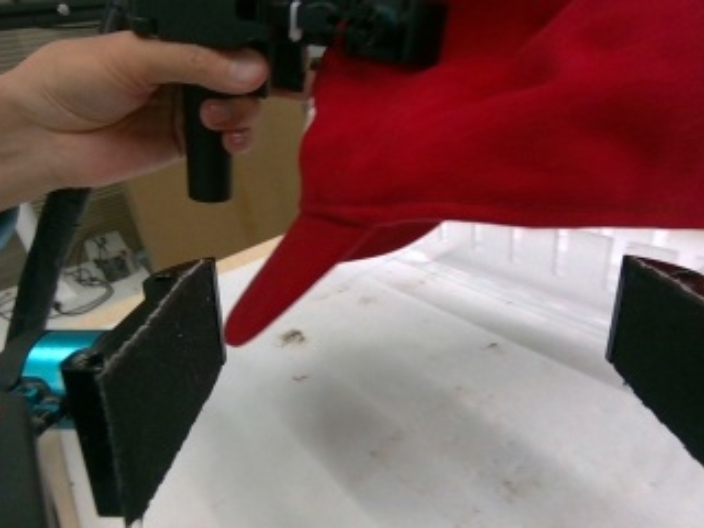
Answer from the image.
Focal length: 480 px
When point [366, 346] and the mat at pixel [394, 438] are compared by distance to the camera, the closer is the mat at pixel [394, 438].
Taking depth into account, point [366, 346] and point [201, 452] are 13.3 centimeters apart.
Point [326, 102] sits 18.5 centimeters from the camera.
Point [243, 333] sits 18.0 centimeters from the camera.
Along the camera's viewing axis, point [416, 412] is 28.7 centimeters out.
